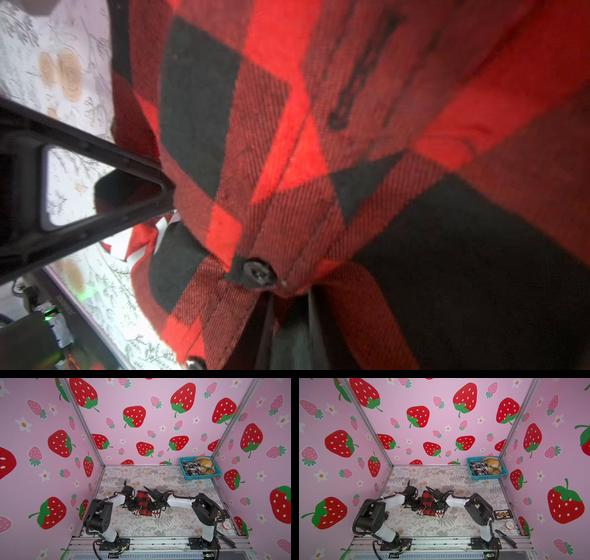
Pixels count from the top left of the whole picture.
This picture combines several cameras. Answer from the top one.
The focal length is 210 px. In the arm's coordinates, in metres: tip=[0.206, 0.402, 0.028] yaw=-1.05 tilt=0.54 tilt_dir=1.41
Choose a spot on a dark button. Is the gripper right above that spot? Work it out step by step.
Dark button: pixel (258, 272)
Spot straight below the gripper: (289, 298)
Gap right in the picture ≈ -0.007 m
Gap up in the picture ≈ 0.019 m
Picture right, in the arm's axes = (cos(yaw), sin(yaw)) = (cos(-1.05), sin(-1.05)) = (0.498, -0.867)
Picture up, in the arm's axes = (-sin(yaw), cos(yaw)) = (0.867, 0.498)
Move = gap right × picture right + gap up × picture up = -0.007 × (0.498, -0.867) + 0.019 × (0.867, 0.498) = (0.013, 0.016) m
New position = tip + move = (0.206, 0.402) + (0.013, 0.016) = (0.219, 0.418) m
Length of the move = √(0.013² + 0.016²) = 0.021 m
Lined up (within 0.02 m)? 0.021 ≥ 0.02, so no
